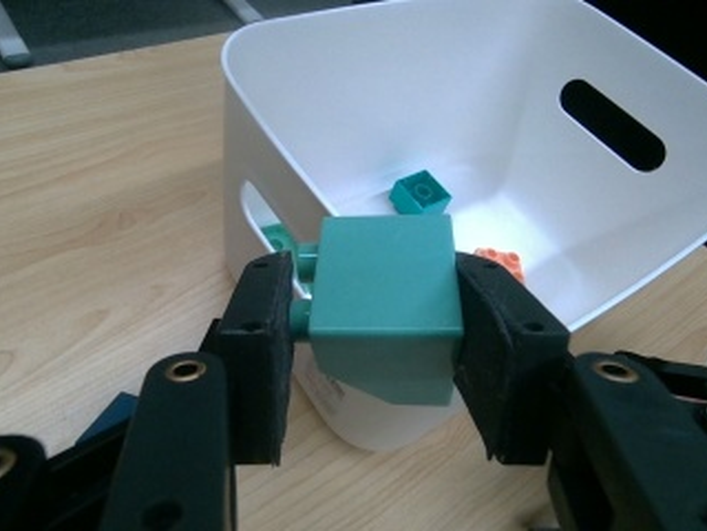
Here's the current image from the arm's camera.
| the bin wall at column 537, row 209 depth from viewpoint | 15.2 inches |
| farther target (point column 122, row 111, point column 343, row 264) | point column 122, row 111 |
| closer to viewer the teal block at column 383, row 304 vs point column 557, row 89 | the teal block at column 383, row 304 |
